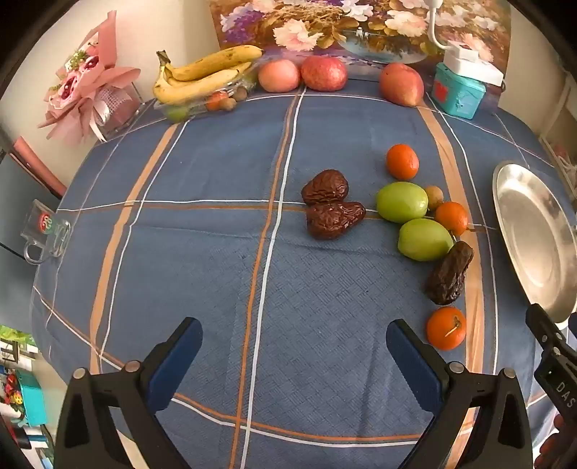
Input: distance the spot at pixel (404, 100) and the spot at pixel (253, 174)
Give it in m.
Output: 0.260
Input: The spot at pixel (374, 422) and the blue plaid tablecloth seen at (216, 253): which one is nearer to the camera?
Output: spot at pixel (374, 422)
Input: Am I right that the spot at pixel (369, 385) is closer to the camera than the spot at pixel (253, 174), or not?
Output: Yep
